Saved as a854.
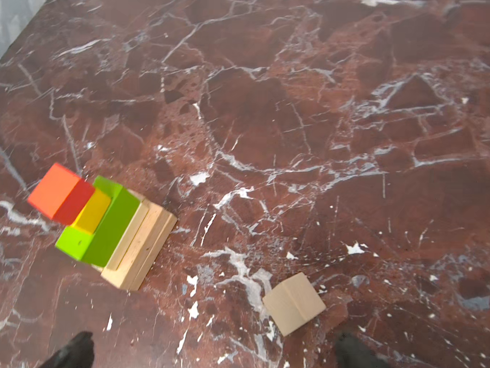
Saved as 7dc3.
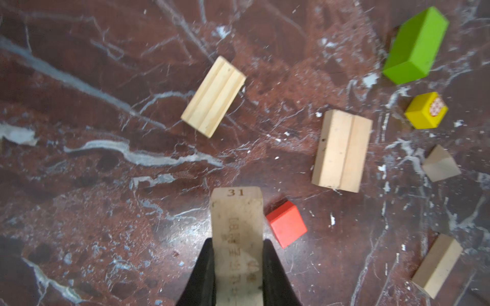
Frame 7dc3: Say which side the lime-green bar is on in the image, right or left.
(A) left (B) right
(B)
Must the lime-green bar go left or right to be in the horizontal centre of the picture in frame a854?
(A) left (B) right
(B)
